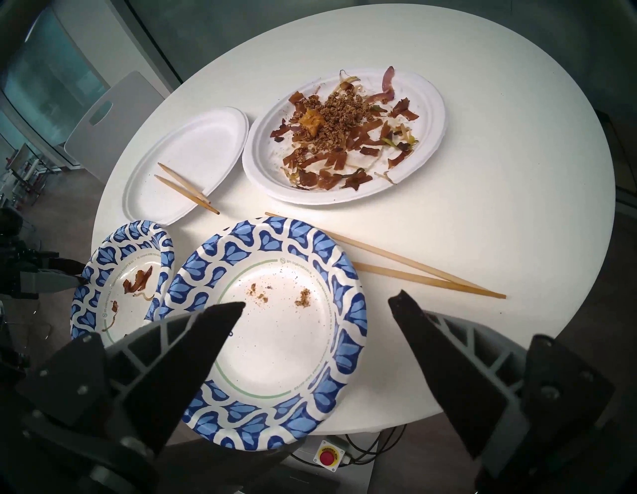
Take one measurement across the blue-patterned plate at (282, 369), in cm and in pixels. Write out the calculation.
Physical size: about 17.7 cm
Opposite edges: (243, 221), (292, 442)
Apparent size = sqrt((292 - 243)^2 + (442 - 221)^2) = 226 px
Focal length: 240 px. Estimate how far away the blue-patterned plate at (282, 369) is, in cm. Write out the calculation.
Distance from the camera = focal length * physical size / apparent size = 240 * 17.7 / 226 = 18.8 cm
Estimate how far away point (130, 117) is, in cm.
85.1
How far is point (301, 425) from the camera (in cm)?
13.5
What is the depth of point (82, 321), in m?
0.252
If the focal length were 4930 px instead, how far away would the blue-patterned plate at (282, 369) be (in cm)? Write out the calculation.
Distance from the camera = focal length * physical size / apparent size = 4930 * 17.7 / 226 = 386.1 cm
